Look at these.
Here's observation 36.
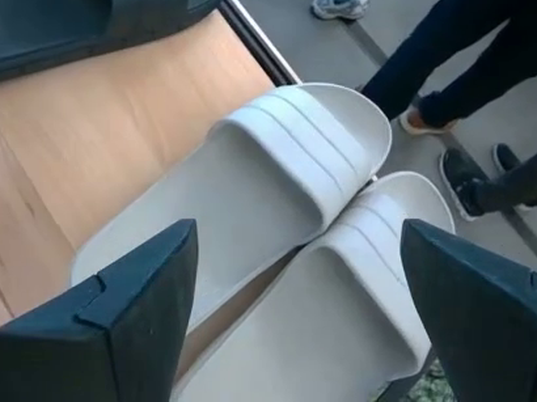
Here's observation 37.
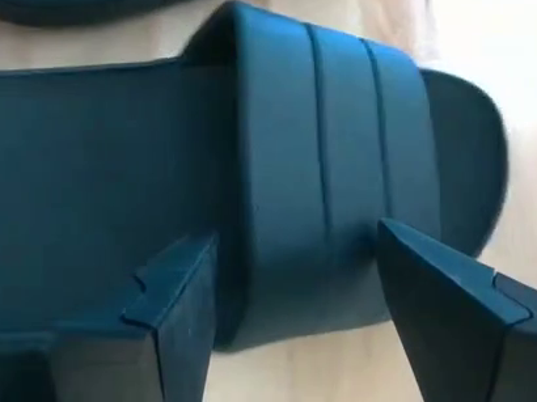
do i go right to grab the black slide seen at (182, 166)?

no

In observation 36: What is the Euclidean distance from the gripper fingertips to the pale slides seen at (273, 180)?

Around 17.5 cm, I'd say.

